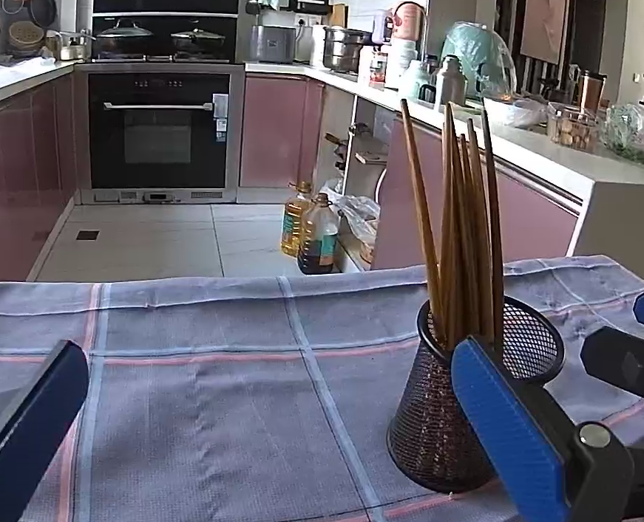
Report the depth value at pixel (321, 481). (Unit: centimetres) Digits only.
25.4
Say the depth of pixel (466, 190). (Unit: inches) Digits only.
11.0
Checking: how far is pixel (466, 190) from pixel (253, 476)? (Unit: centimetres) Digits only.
22.0
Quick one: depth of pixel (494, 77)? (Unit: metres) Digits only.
1.584
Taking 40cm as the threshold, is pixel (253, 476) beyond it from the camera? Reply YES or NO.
NO
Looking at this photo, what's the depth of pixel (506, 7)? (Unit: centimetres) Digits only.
306.1
